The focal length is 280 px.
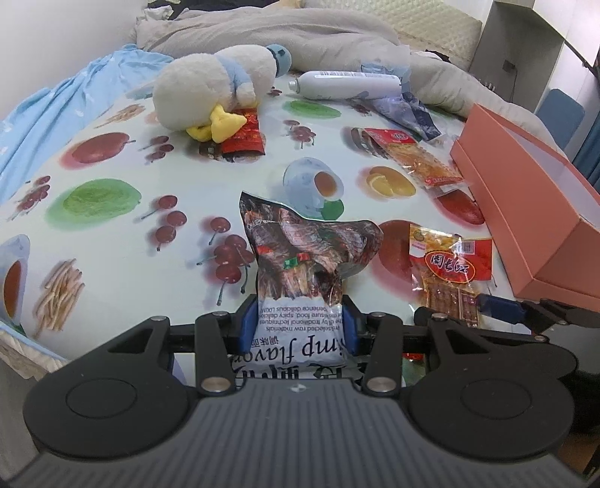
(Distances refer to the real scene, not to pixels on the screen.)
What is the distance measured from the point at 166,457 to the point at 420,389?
0.057 meters

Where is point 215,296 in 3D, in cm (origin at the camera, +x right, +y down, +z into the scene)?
(-5.8, 4.1, 18.5)

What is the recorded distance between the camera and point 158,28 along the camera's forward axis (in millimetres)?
669

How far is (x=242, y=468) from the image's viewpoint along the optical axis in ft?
0.117

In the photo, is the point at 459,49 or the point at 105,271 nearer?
the point at 105,271

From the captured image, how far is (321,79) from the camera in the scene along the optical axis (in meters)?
0.467

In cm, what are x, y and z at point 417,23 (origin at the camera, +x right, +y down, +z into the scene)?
(78.9, -143.1, 135.3)

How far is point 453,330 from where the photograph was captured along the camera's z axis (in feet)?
0.281

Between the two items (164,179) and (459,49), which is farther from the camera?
(459,49)

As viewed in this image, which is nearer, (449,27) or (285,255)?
(285,255)

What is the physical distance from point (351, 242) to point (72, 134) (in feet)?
1.448

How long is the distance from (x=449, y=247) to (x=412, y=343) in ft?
0.671

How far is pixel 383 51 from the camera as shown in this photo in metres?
0.606

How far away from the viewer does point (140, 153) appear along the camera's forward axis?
293 mm

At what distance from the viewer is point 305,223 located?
0.173 metres

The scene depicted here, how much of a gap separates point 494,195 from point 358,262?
0.295 meters

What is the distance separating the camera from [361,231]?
17.5 centimetres

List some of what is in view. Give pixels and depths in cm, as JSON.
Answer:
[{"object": "fruit-print tablecloth", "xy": [113, 240], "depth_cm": 19.6}]
